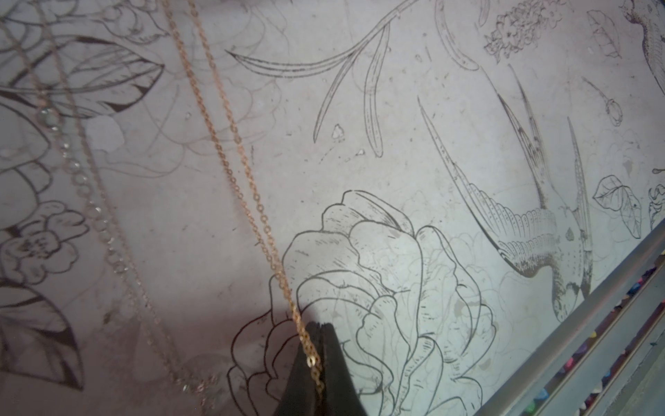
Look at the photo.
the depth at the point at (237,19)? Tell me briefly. That's 9.8 cm.
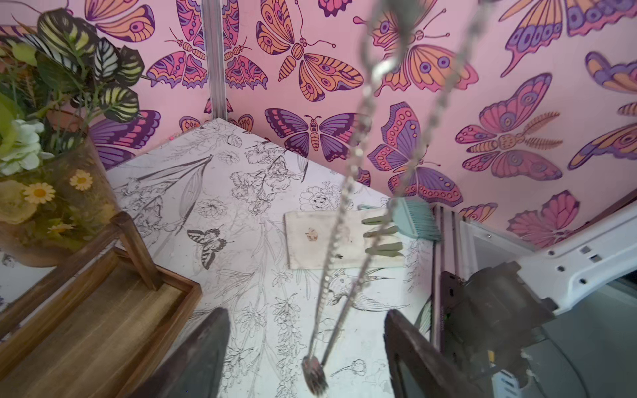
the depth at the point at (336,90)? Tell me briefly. That's 57.1 cm.
